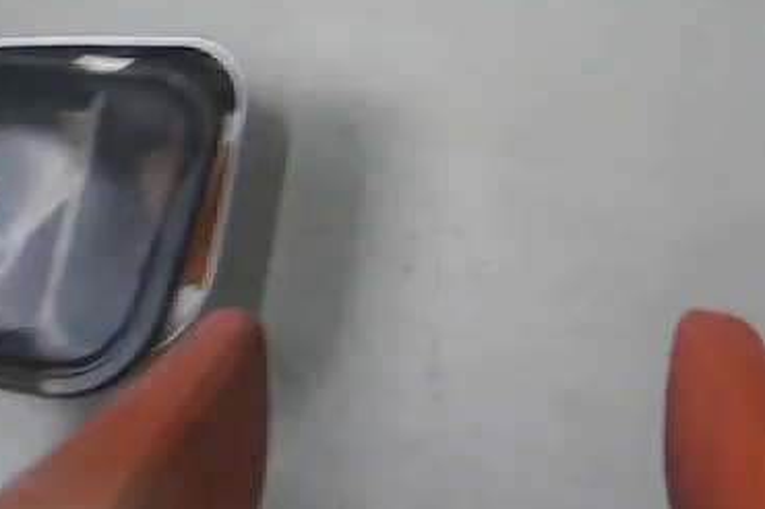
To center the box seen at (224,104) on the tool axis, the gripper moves 0.107 m left and 0.080 m down.
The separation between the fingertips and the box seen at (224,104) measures 0.347 m.
